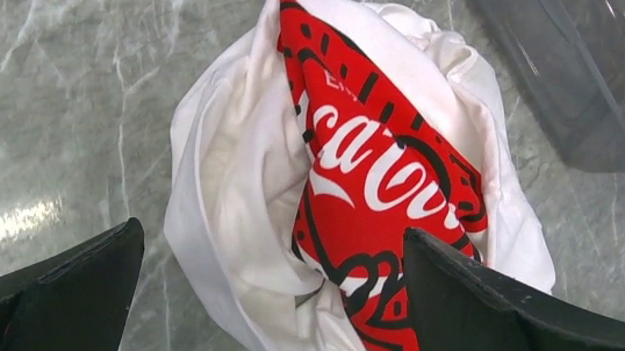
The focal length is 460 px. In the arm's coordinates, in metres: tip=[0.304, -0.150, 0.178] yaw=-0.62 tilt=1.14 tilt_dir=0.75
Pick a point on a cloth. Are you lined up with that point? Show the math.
Cloth: at (245, 164)
Spot straight below the gripper: (188, 255)
Offset right in the picture ≈ 0.025 m
Offset up in the picture ≈ 0.052 m
Picture right, in the arm's axes = (cos(yaw), sin(yaw)) = (cos(-0.62), sin(-0.62)) = (0.814, -0.581)
Picture up, in the arm's axes = (-sin(yaw), cos(yaw)) = (0.581, 0.814)
Move = offset right · picture right + offset up · picture up = 0.025 · (0.814, -0.581) + 0.052 · (0.581, 0.814) = (0.051, 0.028) m
New position = tip + move = (0.304, -0.150) + (0.051, 0.028) = (0.355, -0.122) m
Length of the move = √(0.051² + 0.028²) = 0.058 m
Lined up (within 0.02 m)? 0.058 ≥ 0.02, so no
